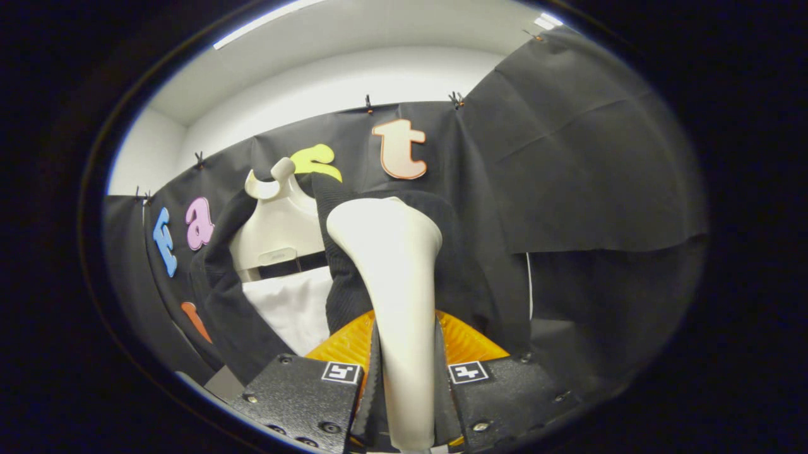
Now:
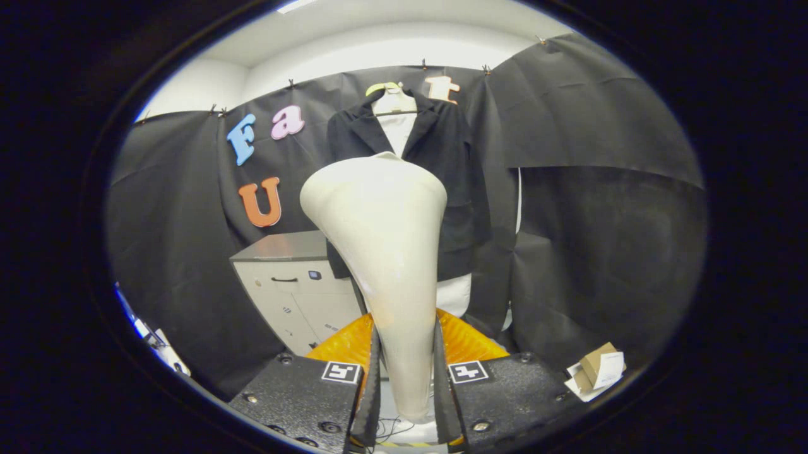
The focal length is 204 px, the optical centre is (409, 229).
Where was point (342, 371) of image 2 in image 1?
on the gripper
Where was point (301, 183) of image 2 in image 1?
hidden
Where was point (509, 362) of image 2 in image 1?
on the gripper
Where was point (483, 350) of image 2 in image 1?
on the gripper
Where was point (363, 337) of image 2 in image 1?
on the gripper
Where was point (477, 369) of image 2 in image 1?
on the gripper
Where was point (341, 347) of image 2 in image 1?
on the gripper
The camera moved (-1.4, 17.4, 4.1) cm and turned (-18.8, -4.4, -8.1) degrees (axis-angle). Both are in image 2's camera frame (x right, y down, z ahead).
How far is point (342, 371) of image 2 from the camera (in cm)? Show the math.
In image 1: it moves with the camera, so can't triangulate
Depth by eye ≈ 5.9 cm
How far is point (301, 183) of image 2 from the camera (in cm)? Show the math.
In image 1: hidden, so can't triangulate
Depth by eye ≈ 98.5 cm
